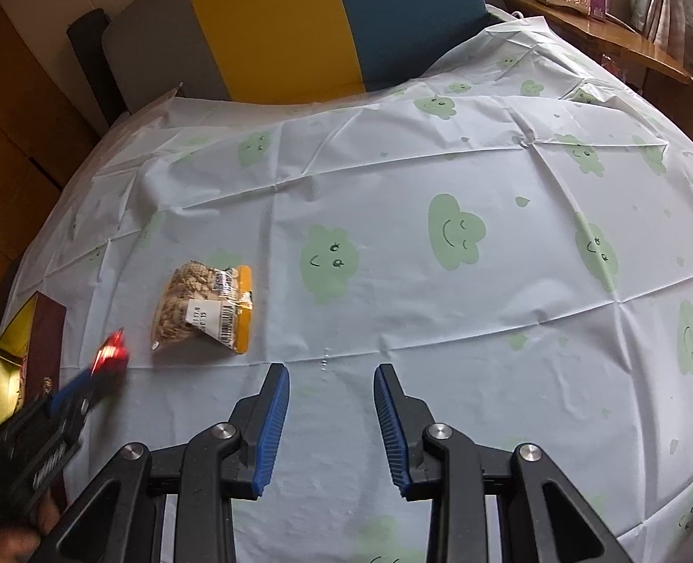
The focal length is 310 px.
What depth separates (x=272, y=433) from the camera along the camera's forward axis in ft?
0.263

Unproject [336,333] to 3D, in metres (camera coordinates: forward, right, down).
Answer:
(0.203, -0.006, 0.034)

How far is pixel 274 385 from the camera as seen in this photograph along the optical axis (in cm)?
9.8

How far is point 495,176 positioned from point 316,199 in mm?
159

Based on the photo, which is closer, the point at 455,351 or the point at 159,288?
the point at 455,351

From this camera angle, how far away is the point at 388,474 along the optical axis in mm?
151

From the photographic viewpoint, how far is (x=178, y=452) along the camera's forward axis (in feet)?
0.219

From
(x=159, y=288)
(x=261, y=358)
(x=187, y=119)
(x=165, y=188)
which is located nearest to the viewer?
(x=261, y=358)

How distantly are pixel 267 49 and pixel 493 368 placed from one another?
33.88 inches

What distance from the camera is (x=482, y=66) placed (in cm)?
50.6

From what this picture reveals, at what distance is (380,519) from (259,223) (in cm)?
24.6

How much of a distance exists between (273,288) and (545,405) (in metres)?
0.206

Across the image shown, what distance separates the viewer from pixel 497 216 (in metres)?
0.218

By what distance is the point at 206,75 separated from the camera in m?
0.672

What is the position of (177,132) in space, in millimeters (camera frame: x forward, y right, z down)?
(479, -318, -289)

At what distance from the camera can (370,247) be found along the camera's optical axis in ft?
0.753

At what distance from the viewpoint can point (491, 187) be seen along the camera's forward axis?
0.761 feet

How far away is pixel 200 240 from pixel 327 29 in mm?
686

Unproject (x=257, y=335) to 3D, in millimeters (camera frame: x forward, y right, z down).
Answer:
(213, -64, 39)

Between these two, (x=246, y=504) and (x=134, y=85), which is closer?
(x=246, y=504)

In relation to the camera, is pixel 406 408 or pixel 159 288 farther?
pixel 159 288

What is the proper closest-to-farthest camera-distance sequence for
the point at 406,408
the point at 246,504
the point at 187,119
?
the point at 406,408 < the point at 246,504 < the point at 187,119

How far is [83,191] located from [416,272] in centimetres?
60.2
